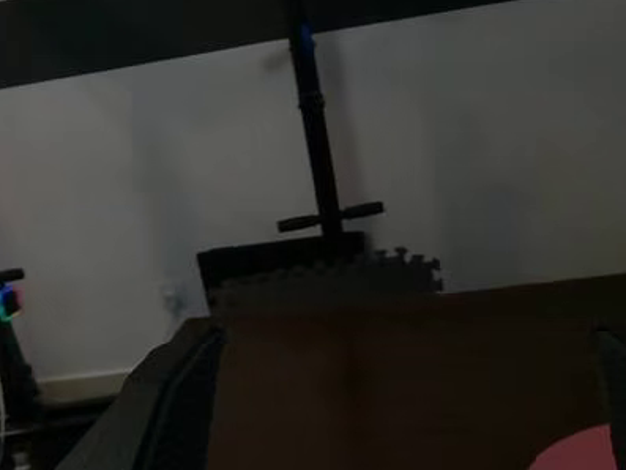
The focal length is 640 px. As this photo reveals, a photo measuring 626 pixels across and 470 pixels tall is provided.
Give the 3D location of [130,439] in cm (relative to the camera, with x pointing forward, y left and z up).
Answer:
(7.5, 2.1, -2.4)

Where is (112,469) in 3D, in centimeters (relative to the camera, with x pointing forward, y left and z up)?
(7.2, 2.2, -2.6)

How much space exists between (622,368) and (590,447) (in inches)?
14.51

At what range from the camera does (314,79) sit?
1.38 m

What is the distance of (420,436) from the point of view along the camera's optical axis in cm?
47.6

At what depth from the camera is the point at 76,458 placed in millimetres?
74

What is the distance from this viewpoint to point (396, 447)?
468mm

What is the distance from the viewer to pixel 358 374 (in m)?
0.58

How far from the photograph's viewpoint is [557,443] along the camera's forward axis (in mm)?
418

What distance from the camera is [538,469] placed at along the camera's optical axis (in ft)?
1.30

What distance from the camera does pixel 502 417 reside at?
0.48 meters

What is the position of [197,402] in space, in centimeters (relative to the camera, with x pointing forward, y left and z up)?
(9.2, 1.6, -2.4)

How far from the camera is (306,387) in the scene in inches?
22.45
